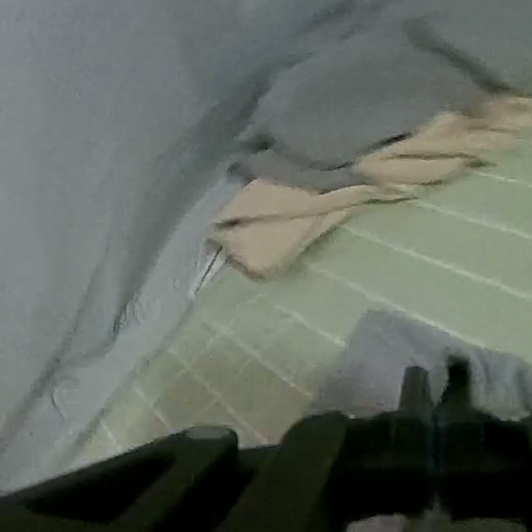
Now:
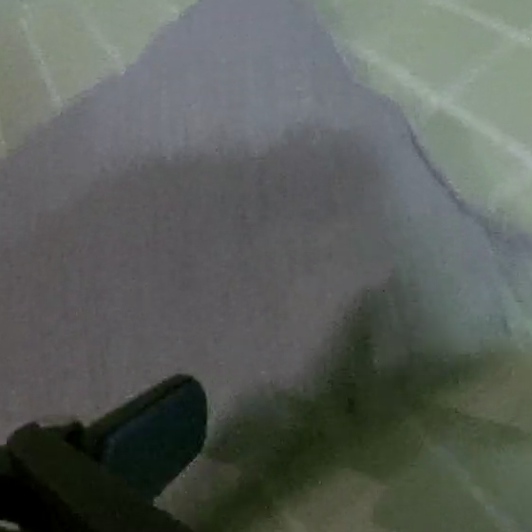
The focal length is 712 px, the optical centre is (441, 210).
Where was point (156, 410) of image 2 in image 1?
on the gripper
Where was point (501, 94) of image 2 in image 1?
out of view
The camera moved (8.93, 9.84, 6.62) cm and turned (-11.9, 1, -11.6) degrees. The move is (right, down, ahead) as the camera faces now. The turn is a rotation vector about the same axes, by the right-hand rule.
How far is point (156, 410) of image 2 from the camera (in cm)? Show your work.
Same point in image 1: it moves with the camera, so can't triangulate
Estimated depth ≈ 10.6 cm
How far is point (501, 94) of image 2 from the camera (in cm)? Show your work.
Same point in image 1: out of view, so can't triangulate
Estimated depth ≈ 22.8 cm
